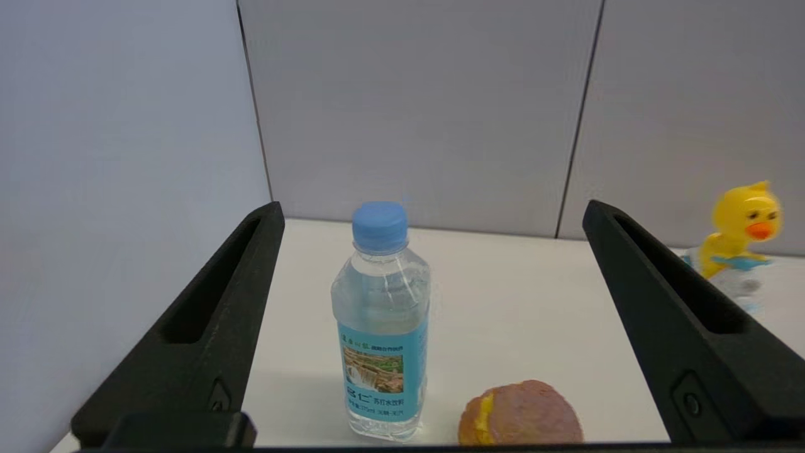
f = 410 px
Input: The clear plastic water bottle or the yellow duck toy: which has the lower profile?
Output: The yellow duck toy
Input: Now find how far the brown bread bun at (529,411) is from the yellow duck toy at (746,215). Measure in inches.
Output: Approx. 12.4 inches
